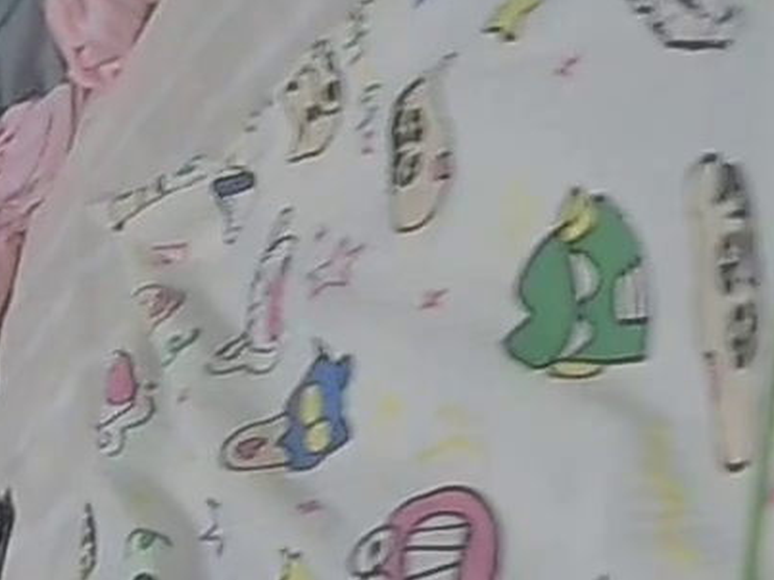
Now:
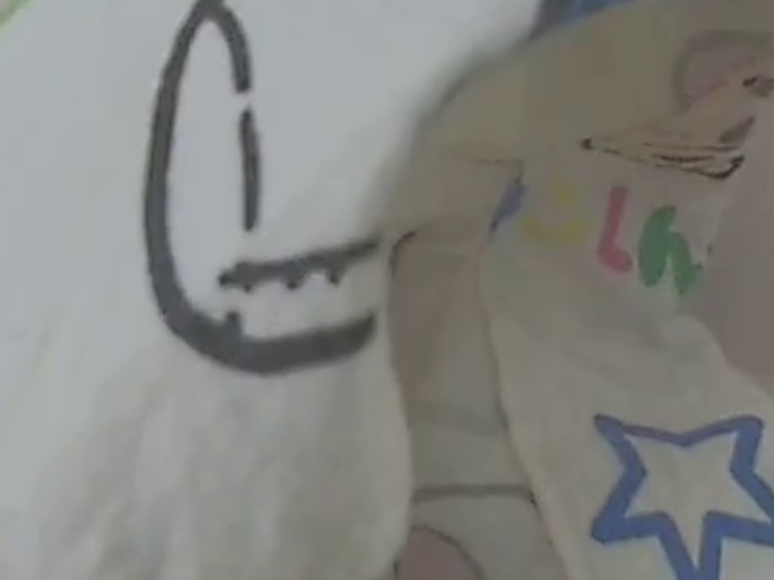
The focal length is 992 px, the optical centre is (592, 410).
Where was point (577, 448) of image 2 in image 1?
moved
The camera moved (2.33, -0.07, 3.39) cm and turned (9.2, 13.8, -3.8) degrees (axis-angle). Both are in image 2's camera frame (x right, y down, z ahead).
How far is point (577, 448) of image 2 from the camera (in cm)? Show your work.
In image 1: it moved, so can't triangulate
Depth by eye ~ 10.6 cm
